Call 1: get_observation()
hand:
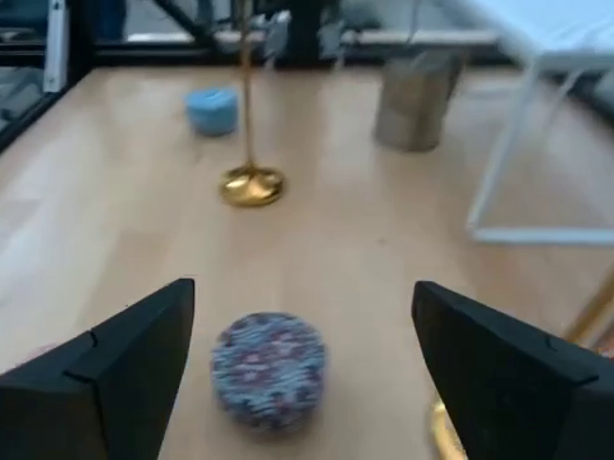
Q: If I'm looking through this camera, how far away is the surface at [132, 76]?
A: About 621 millimetres.
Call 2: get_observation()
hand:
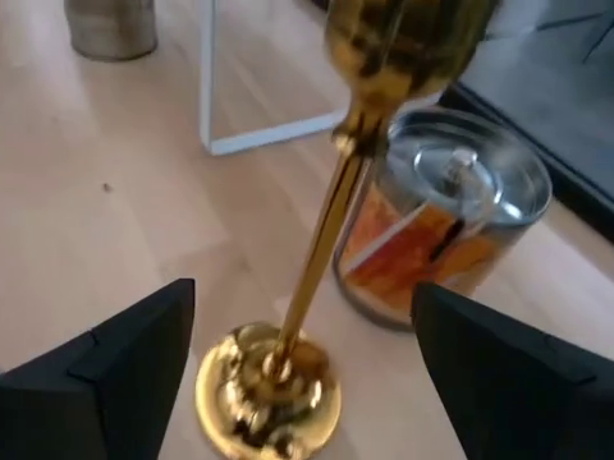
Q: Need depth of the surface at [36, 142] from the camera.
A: About 265 millimetres.
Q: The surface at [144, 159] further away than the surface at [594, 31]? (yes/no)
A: No.
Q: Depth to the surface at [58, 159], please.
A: About 260 millimetres.
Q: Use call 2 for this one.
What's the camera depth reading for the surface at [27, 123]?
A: About 276 millimetres.
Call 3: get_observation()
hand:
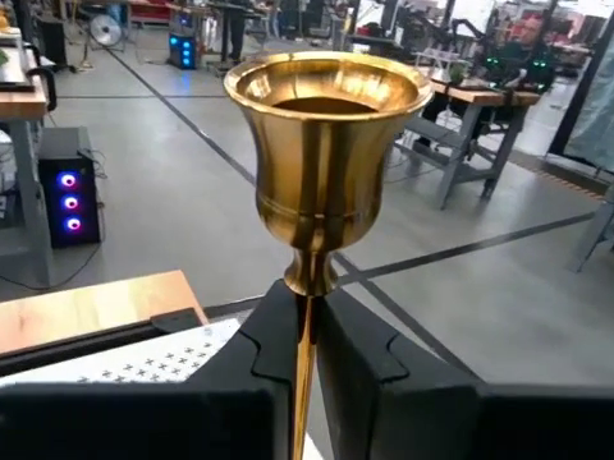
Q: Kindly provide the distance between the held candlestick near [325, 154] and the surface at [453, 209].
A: About 3406 millimetres.
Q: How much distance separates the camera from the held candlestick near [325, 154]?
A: About 75 millimetres.
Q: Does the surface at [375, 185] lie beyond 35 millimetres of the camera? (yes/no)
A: Yes.
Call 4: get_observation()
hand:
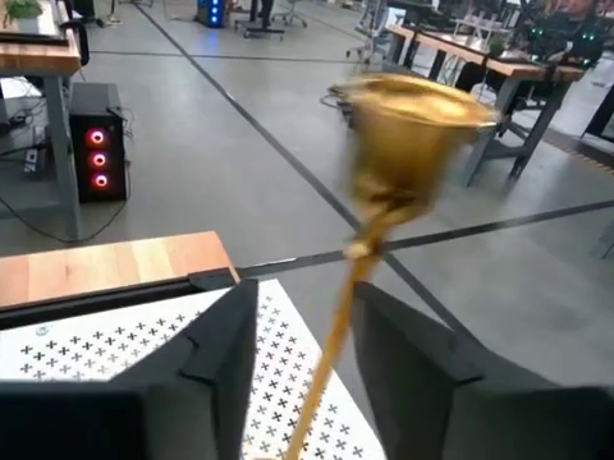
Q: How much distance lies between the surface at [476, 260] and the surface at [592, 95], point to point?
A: About 3495 millimetres.
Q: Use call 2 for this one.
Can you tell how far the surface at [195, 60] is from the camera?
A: About 366 millimetres.
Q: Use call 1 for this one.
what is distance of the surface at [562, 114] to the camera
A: About 548 millimetres.
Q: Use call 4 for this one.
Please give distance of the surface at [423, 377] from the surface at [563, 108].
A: About 5839 millimetres.
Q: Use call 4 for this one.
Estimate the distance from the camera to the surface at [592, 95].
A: About 4673 millimetres.
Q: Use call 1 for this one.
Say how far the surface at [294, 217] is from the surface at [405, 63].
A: About 200 millimetres.
